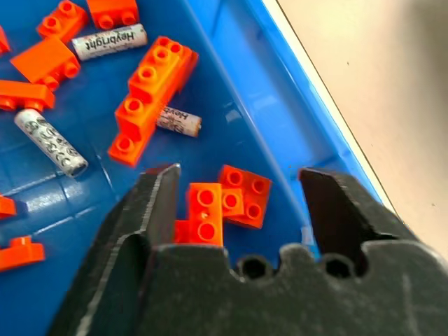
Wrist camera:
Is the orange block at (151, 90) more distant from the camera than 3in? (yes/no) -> Yes
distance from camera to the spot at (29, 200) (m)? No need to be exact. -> 0.16m.
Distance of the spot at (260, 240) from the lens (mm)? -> It's 173mm away.
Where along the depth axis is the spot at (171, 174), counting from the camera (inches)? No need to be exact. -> It's roughly 4in from the lens.
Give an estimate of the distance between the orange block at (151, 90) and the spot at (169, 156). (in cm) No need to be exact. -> It's about 4cm.
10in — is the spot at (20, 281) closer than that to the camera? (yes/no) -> Yes
